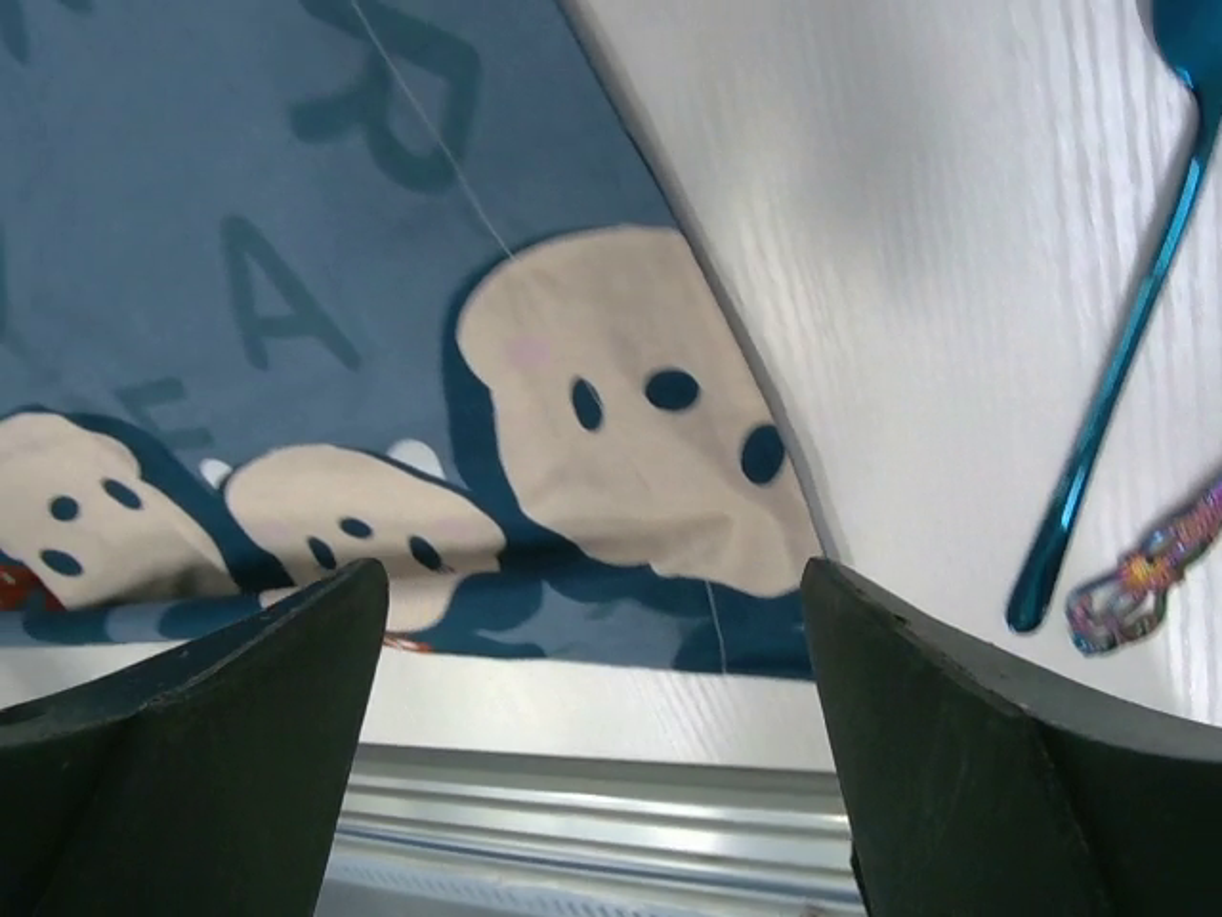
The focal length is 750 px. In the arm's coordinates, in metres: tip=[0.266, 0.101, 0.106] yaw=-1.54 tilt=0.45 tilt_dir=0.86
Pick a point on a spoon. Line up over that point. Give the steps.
Spoon: at (1186, 29)
Where the gripper would land: (697, 376)
Gap right in the picture: about 0.091 m
Gap up in the picture: about 0.093 m
Picture right, in the arm's axes = (cos(yaw), sin(yaw)) = (cos(-1.54), sin(-1.54)) = (0.031, -1.000)
Picture up, in the arm's axes = (-sin(yaw), cos(yaw)) = (1.000, 0.031)
Move = gap right * picture right + gap up * picture up = 0.091 * (0.031, -1.000) + 0.093 * (1.000, 0.031) = (0.096, -0.088) m
New position = tip + move = (0.266, 0.101) + (0.096, -0.088) = (0.362, 0.013) m
Distance to move = sqrt(0.096^2 + (-0.088)^2) = 0.130 m
Lined up already (within 0.02 m)? 0.130 >= 0.02, so no
